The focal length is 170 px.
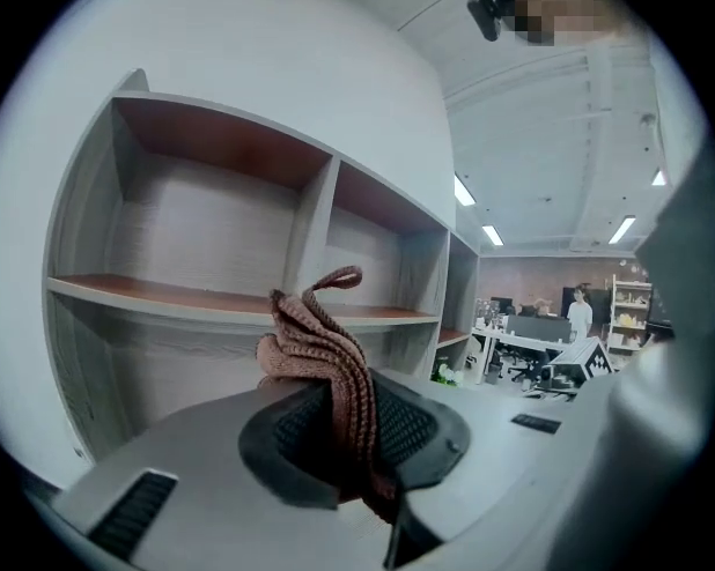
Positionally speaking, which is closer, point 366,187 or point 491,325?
point 366,187

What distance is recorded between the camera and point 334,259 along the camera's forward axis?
1.190 ft

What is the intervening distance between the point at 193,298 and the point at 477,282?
2.345ft

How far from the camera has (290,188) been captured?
28.2cm

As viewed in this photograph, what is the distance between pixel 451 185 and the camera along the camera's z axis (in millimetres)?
663

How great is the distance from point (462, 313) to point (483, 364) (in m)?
2.373

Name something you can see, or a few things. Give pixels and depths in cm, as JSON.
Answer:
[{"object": "cloth", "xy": [325, 351], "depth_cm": 9.0}]

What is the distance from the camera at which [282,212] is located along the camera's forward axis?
0.279m

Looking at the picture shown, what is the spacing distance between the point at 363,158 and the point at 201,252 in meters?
0.404

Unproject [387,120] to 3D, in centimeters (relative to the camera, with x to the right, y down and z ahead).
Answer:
(9.4, -51.3, 41.6)

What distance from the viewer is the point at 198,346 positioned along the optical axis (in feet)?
0.710

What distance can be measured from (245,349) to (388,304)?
0.342 metres

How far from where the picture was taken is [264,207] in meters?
0.260

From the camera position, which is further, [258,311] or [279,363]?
[258,311]

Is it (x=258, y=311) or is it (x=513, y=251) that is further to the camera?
(x=513, y=251)

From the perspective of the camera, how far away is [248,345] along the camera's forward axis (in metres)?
0.267

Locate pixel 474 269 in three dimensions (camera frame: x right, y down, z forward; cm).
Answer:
(41.4, -5.4, 54.8)

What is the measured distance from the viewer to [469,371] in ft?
8.057
